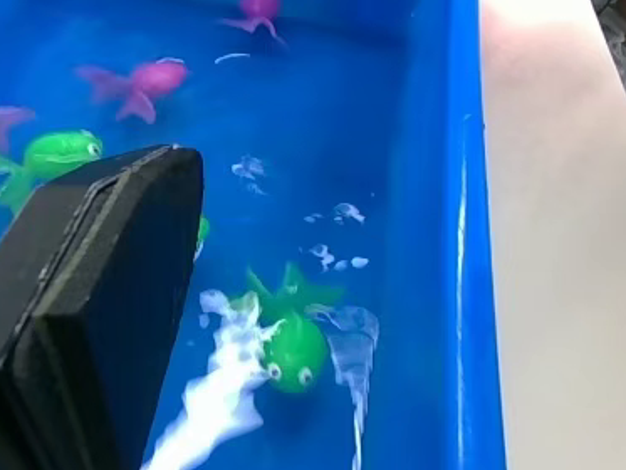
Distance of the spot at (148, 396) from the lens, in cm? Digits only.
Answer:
7.9
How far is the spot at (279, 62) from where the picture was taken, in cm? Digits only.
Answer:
28.1
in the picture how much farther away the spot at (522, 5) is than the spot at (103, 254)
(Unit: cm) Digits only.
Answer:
33.5
